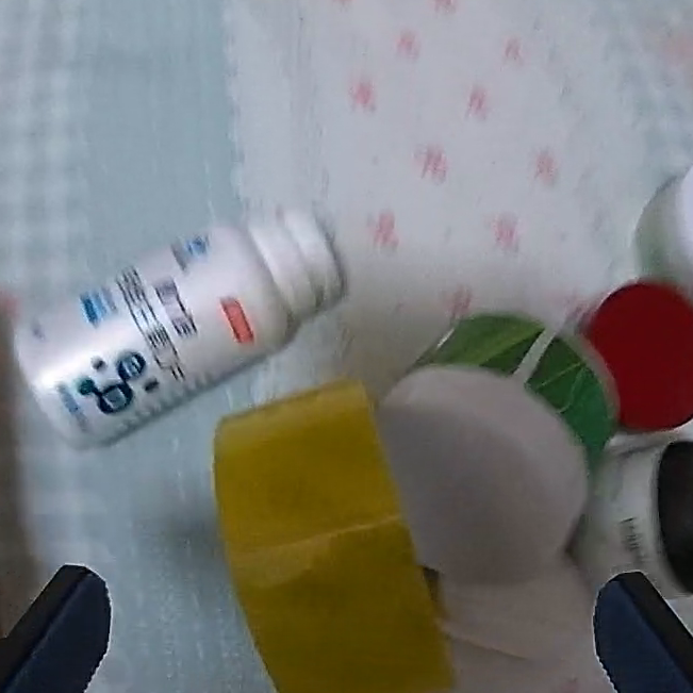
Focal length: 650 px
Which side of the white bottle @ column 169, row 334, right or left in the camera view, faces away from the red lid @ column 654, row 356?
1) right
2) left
2) left

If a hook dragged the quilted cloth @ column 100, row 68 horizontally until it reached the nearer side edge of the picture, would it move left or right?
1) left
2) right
1) left

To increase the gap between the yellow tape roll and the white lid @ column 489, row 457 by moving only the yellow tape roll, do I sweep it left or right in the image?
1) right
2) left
2) left

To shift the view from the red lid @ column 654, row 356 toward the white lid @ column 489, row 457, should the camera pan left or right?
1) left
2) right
1) left

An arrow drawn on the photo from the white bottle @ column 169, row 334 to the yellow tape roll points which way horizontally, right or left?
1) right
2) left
1) right

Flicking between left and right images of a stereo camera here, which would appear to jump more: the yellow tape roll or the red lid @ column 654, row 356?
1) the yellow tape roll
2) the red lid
1) the yellow tape roll

